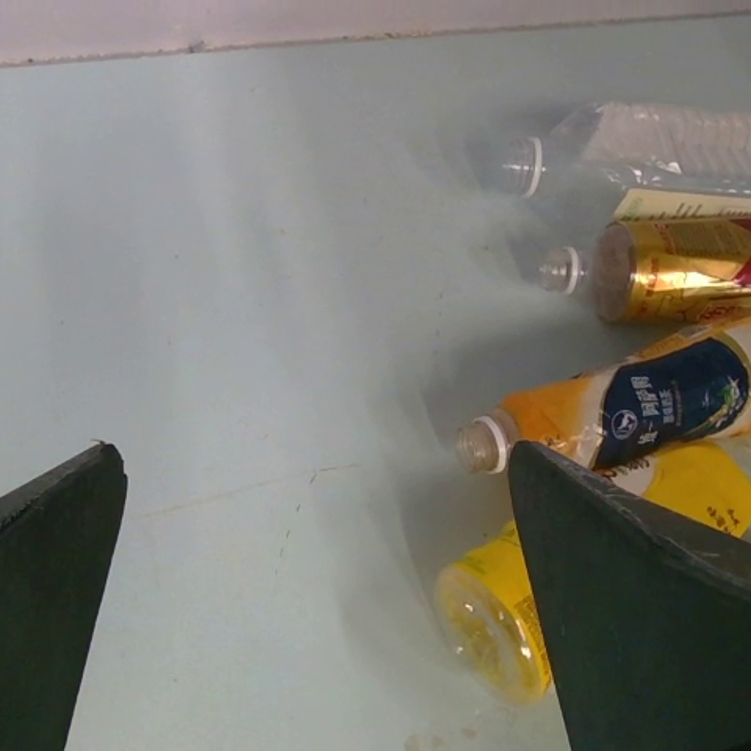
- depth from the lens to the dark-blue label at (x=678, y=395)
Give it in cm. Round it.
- 36cm
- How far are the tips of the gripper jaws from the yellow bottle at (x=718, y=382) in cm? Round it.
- 31cm
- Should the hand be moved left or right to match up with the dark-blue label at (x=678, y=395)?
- right
